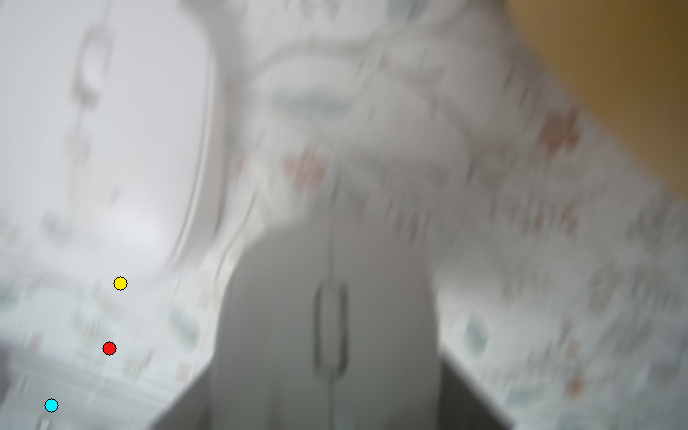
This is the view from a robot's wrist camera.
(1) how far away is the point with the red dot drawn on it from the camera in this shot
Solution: 5.7 inches
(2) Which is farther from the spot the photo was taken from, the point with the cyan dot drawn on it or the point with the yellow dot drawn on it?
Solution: The point with the cyan dot drawn on it
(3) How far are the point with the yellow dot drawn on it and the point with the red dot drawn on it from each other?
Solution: 4.2 inches
